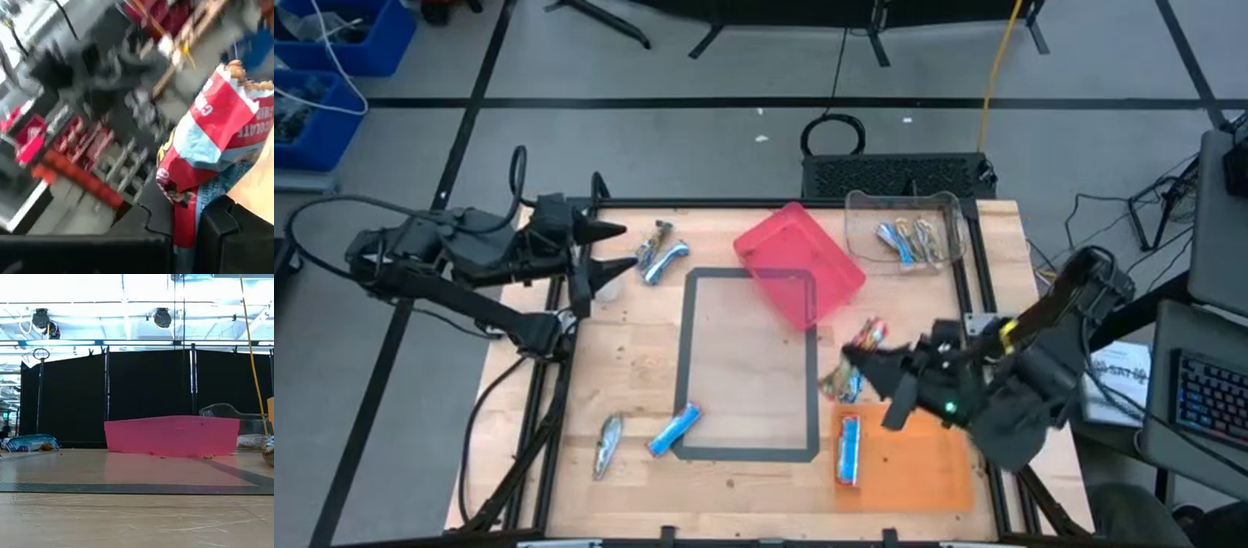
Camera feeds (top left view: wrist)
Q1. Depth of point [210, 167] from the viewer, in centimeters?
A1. 7 cm.

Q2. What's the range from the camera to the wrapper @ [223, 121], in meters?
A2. 0.07 m.

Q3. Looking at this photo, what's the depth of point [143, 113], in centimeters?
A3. 233 cm.

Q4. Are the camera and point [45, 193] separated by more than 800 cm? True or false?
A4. False.

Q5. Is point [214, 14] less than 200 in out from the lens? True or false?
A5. True.

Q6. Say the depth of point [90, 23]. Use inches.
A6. 190 in.

